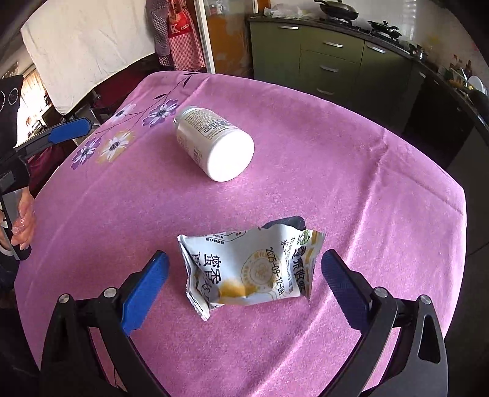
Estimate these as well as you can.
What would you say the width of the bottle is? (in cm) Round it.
4 cm or so.

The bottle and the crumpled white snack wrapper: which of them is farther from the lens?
The bottle is deeper.

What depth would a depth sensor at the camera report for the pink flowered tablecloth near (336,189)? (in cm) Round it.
It's 15 cm away.

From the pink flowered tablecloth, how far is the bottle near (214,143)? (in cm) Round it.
Estimated: 11 cm.

